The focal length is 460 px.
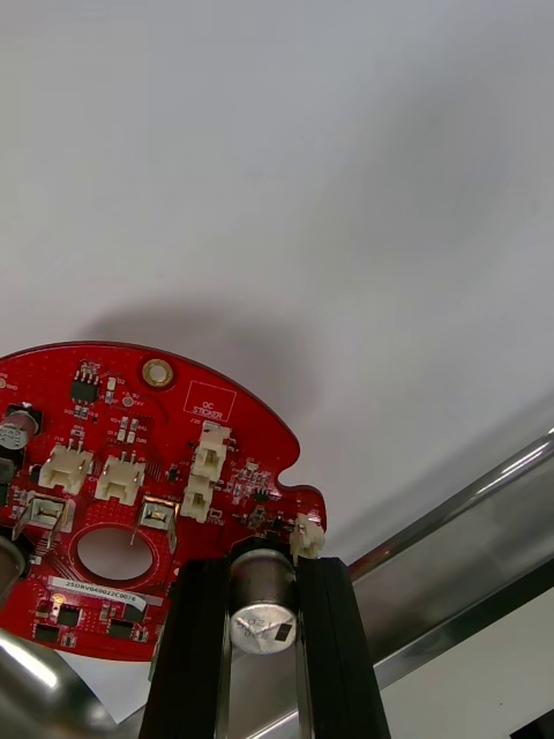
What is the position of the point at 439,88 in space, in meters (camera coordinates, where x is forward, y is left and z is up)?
(0.106, -0.041, 0.064)

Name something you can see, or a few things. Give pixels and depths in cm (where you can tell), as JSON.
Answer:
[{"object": "board", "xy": [151, 485], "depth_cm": 11.1}, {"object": "metal can", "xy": [264, 589]}]

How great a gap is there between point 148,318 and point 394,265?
6.5 cm

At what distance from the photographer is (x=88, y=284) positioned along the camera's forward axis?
11.0cm

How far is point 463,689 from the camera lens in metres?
0.178

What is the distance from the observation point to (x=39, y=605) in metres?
0.118

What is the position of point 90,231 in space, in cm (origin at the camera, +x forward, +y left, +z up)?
(10.7, 4.1, 3.0)

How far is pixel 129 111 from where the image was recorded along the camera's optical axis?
0.327 ft

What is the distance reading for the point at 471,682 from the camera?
177 mm

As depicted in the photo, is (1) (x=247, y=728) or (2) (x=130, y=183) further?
(1) (x=247, y=728)

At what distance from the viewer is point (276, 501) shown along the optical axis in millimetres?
116

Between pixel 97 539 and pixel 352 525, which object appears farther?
pixel 352 525

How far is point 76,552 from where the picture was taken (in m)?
0.114

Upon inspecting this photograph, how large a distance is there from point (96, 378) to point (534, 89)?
12.4cm

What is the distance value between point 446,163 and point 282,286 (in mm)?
51

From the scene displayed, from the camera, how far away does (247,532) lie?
0.117 metres

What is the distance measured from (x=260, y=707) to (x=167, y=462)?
0.079 metres
